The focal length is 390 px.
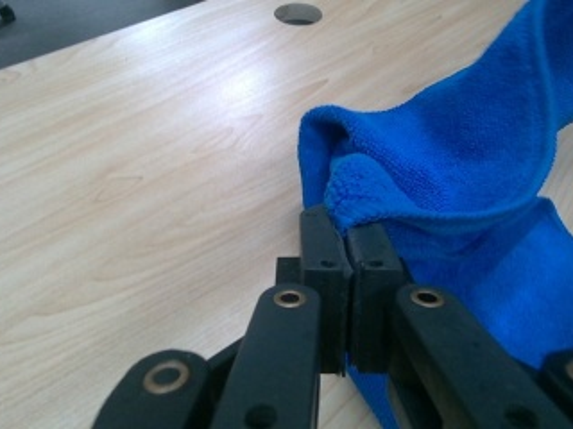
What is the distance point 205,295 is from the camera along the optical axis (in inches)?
7.99

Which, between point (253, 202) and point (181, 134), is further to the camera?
point (181, 134)

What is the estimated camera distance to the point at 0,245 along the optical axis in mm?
220

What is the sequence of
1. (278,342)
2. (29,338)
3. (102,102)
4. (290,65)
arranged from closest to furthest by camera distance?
(278,342) < (29,338) < (102,102) < (290,65)

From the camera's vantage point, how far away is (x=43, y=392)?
0.17 metres

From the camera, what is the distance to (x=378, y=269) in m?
0.08

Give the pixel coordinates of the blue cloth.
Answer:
(470, 142)

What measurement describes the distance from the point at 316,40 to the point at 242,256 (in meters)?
0.24

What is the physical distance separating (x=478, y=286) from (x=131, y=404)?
0.19m

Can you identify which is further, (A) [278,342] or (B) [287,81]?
(B) [287,81]

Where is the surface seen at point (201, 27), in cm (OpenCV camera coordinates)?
(-8.2, -18.1, 37.6)

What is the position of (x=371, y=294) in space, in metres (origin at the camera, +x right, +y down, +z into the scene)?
(0.017, 0.016, 0.077)

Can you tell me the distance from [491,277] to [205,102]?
0.763ft

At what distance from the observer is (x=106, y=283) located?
0.679 feet

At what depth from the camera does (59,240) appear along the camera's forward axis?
223 millimetres

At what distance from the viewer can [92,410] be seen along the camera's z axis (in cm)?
17.0

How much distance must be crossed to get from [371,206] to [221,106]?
0.750ft

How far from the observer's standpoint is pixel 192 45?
0.35 meters
